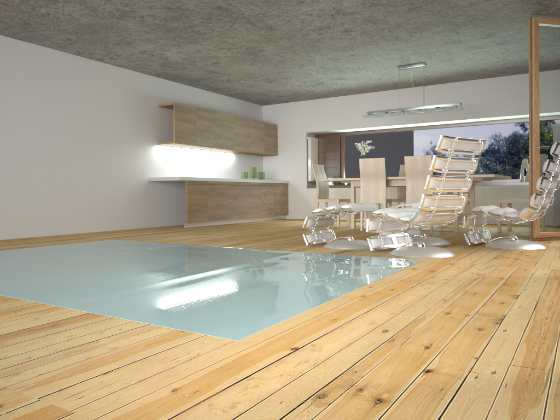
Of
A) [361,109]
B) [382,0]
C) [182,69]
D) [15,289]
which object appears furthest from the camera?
[361,109]

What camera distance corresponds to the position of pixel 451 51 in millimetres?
6601

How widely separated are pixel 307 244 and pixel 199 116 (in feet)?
13.9

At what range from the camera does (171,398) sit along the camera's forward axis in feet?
4.12

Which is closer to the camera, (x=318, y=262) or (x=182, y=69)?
(x=318, y=262)

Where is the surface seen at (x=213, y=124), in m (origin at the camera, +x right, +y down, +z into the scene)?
(-1.17, -1.25, 8.56)

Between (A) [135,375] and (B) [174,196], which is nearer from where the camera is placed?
(A) [135,375]

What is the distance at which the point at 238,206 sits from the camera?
875 cm

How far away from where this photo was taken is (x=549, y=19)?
5264mm

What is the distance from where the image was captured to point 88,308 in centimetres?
225

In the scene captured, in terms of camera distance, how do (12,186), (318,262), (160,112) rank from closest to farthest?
(318,262), (12,186), (160,112)

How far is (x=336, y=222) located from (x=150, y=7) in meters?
5.17

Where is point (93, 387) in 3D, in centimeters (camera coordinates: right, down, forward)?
(-51, 53, 133)

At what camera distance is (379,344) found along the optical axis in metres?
1.69

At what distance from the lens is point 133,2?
15.9 feet

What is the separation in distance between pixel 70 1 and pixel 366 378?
4.82 meters

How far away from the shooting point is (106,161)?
709 cm

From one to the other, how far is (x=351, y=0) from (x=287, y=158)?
5555 millimetres

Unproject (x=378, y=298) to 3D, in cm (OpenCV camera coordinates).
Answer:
(49, 52, 242)

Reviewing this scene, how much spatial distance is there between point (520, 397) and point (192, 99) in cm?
803

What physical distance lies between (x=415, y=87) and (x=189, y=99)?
160 inches

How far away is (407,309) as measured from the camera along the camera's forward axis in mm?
2202

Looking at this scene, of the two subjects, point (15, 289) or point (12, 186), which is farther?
point (12, 186)
